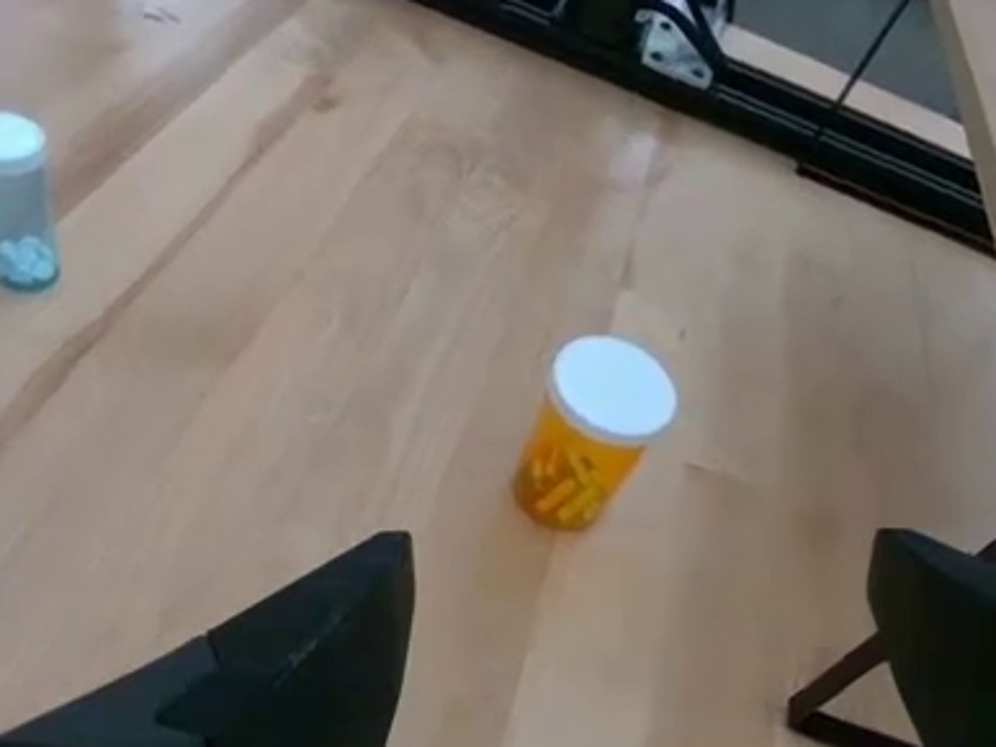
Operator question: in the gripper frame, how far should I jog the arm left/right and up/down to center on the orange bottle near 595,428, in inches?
Right 0.1 in and down 1.7 in.

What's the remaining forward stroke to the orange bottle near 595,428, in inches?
6.3 in.

